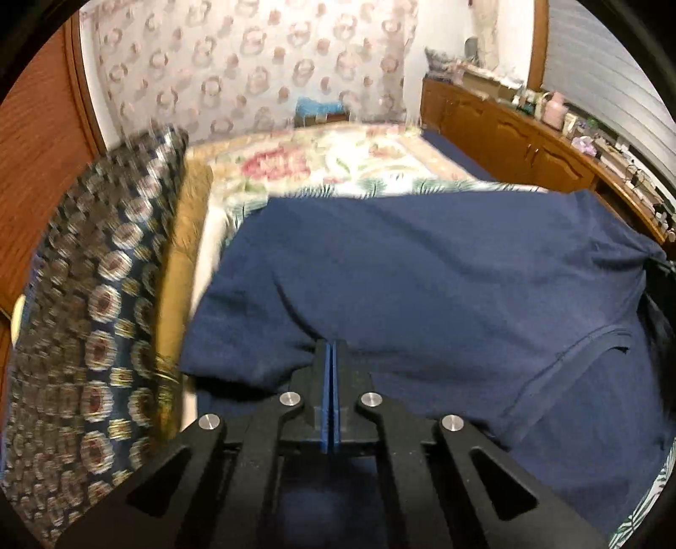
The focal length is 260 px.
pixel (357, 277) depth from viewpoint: 0.16 m
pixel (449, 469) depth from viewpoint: 0.05 m
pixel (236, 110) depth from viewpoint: 1.39 m
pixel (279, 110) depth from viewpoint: 1.48 m
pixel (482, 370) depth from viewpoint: 0.12 m
